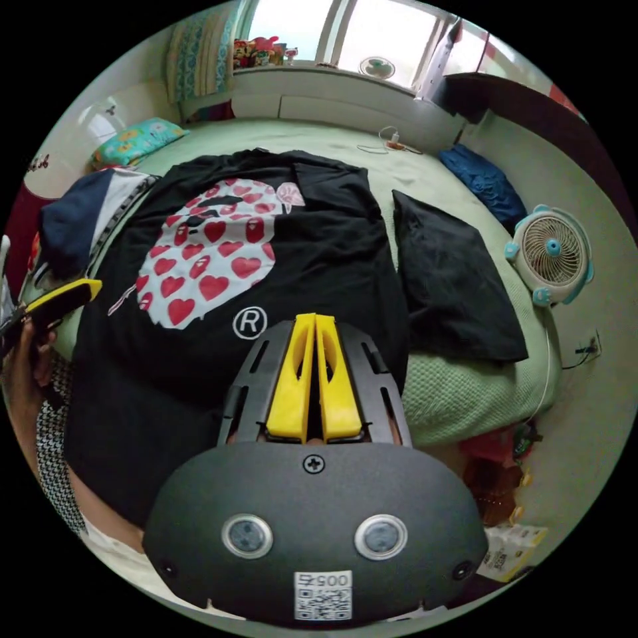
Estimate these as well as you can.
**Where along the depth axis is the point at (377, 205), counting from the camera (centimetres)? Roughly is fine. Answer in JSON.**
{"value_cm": 25}

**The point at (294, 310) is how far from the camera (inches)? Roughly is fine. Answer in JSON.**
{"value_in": 7}

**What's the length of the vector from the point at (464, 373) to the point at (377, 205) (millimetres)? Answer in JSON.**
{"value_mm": 280}

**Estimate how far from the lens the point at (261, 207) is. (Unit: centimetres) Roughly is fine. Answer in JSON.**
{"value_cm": 26}

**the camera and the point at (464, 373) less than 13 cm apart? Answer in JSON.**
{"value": false}

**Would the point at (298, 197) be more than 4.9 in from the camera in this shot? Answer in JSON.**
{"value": true}

